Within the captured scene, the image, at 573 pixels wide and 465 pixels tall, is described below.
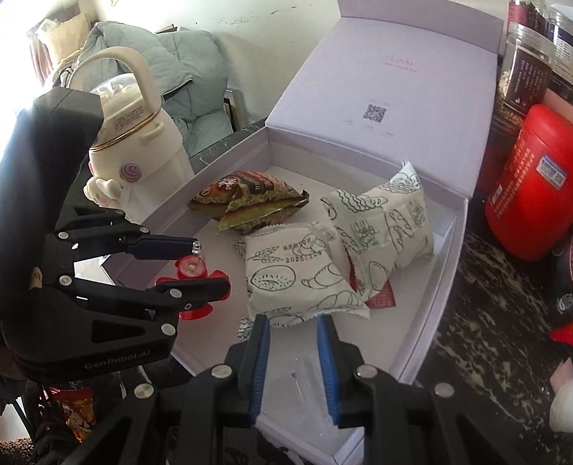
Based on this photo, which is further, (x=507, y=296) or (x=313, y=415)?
(x=507, y=296)

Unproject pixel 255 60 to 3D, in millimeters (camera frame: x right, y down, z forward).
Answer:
(-96, -524, 649)

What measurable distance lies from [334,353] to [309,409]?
10.1cm

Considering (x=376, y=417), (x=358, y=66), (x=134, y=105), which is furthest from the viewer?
(x=358, y=66)

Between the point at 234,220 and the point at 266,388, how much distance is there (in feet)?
0.42

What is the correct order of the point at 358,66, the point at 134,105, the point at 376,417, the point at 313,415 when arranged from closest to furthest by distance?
the point at 376,417 → the point at 313,415 → the point at 134,105 → the point at 358,66

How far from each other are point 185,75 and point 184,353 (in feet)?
2.48

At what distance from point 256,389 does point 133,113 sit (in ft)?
0.71

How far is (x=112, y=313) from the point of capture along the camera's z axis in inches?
4.03

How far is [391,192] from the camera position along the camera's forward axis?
6.90 inches

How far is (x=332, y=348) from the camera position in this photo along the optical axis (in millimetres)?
84

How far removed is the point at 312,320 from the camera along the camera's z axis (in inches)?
7.38

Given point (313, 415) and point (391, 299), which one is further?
point (391, 299)

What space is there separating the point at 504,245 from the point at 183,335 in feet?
1.09

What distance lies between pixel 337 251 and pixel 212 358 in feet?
0.41

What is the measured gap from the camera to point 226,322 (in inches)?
7.51

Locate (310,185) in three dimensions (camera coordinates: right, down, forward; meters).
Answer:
(0.026, -0.052, 0.284)

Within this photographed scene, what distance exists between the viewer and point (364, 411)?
0.184 feet

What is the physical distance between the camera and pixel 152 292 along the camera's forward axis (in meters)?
0.12

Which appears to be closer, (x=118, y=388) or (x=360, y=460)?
(x=360, y=460)

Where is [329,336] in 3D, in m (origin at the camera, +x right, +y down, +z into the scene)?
(0.017, 0.040, 0.093)

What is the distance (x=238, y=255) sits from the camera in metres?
0.23

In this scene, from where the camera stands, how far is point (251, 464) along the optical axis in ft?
0.40
